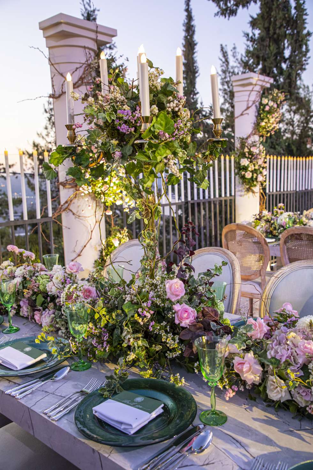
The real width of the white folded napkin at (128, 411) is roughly 10 centimetres.
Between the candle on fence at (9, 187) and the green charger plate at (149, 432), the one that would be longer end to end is the candle on fence.
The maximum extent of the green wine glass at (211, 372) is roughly 22 centimetres.
